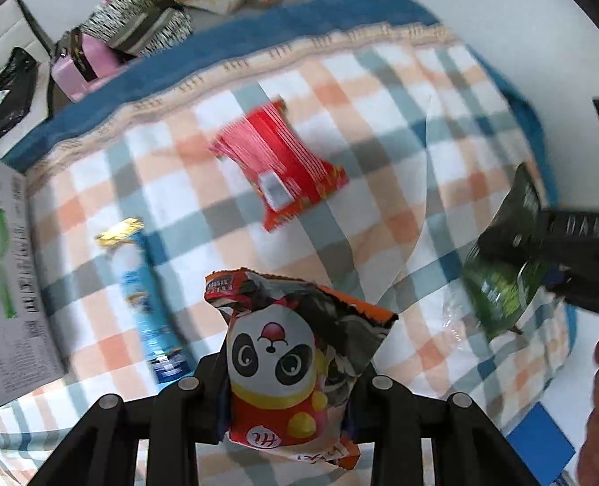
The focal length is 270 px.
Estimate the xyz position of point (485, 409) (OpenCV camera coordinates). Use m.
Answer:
(0.261, 0.221, 0.255)

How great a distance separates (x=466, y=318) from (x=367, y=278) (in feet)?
0.502

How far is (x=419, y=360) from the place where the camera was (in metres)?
0.254

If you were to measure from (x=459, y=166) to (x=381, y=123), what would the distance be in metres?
0.111

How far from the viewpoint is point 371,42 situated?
0.896ft

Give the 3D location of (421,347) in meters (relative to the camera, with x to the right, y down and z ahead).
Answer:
(0.134, 0.110, 0.257)

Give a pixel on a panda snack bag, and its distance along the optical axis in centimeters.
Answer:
[288, 357], 7.5 centimeters

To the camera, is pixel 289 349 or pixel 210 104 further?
pixel 210 104

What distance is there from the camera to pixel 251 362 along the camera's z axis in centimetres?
7.7

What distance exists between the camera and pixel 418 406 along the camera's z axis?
68 millimetres

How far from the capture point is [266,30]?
272mm

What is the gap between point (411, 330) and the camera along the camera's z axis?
0.258 m

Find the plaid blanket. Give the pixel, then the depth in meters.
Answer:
(369, 233), 0.248 meters

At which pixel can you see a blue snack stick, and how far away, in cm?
(146, 304), 19.9 cm

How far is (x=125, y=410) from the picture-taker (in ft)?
0.189

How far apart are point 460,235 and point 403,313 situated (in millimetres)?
108

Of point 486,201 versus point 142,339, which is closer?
point 142,339

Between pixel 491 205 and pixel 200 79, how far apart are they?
37.5cm

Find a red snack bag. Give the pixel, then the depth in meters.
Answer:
(280, 166), 0.224 meters

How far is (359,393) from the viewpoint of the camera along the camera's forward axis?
0.077m

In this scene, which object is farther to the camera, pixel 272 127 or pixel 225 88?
pixel 225 88
